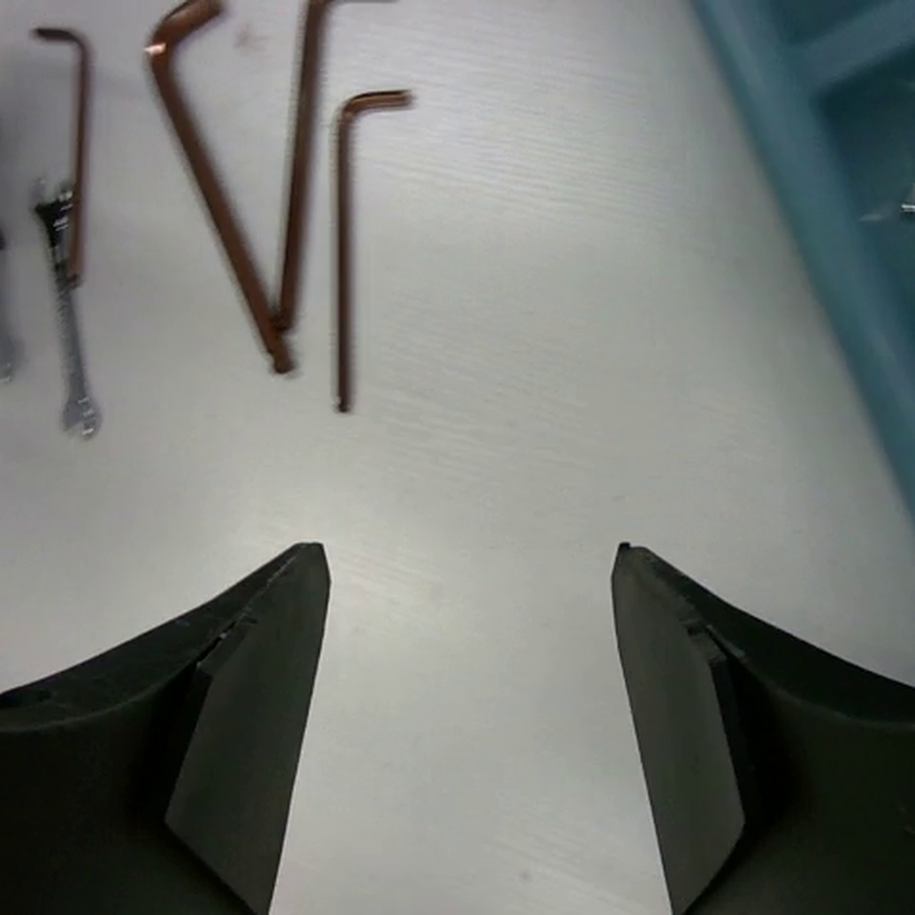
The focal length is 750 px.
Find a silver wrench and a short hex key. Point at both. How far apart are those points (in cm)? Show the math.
Silver wrench: at (81, 414), depth ~ 39.6 cm
Short hex key: at (178, 113), depth ~ 35.5 cm
Offset in the image plane ~ 15.6 cm
Depth offset = 39.6 - 35.5 = 4.1 cm
Distance = sqrt(offset in the image plane**2 + depth offset**2) = sqrt(15.6**2 + 4.1**2) = 16.1 cm
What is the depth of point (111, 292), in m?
0.383
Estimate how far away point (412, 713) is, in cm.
37.0
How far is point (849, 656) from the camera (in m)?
0.316
